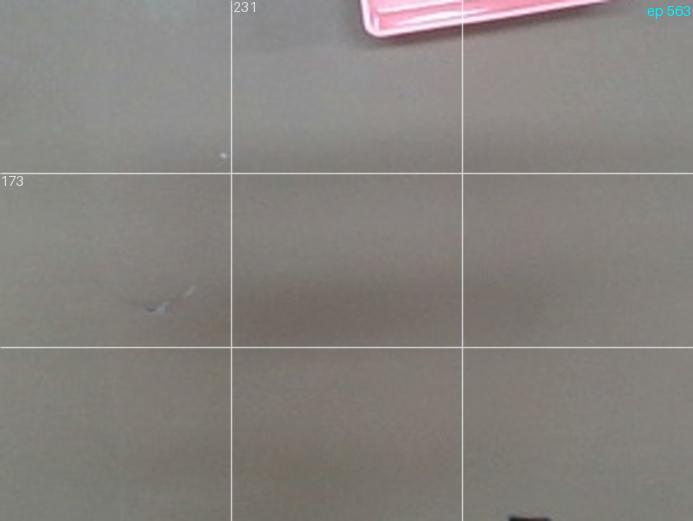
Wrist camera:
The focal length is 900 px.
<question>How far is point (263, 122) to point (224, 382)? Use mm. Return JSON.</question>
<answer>{"value_mm": 176}</answer>
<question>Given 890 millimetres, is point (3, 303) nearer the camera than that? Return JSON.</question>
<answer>{"value": true}</answer>
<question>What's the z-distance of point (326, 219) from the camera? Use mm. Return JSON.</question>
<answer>{"value_mm": 573}</answer>
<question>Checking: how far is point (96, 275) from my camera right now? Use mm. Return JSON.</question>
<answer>{"value_mm": 580}</answer>
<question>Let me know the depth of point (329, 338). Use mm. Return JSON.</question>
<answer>{"value_mm": 595}</answer>
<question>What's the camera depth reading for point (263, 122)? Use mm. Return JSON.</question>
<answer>{"value_mm": 555}</answer>
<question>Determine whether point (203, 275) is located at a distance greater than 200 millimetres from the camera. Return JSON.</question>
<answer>{"value": true}</answer>
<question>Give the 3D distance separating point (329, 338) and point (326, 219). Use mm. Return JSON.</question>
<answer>{"value_mm": 80}</answer>
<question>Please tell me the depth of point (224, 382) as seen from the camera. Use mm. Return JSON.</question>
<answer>{"value_mm": 602}</answer>
